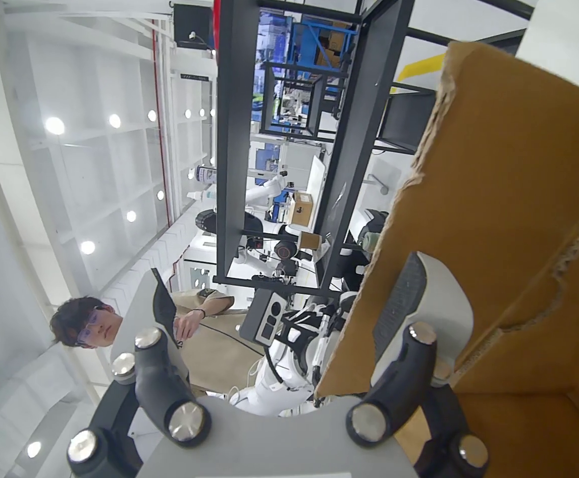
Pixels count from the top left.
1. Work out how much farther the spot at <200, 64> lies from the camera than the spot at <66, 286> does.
Approx. 1.22m
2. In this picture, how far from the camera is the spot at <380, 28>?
Approx. 0.51m
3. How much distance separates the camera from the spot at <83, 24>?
Approx. 2.82m
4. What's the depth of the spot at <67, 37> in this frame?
Approx. 2.67m
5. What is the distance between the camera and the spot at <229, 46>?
Approx. 0.49m
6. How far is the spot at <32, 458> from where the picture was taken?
Approx. 2.61m
